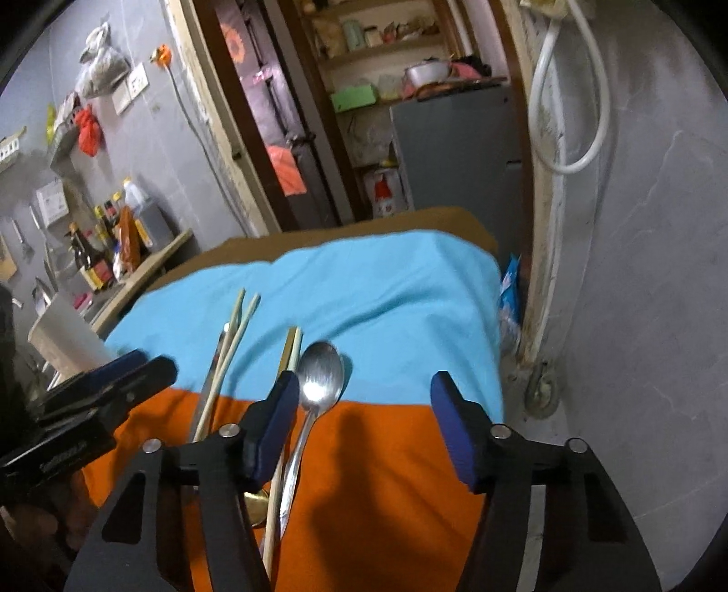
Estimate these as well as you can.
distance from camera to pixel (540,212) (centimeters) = 54
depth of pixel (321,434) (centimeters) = 15
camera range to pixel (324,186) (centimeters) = 124
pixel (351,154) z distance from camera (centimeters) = 166
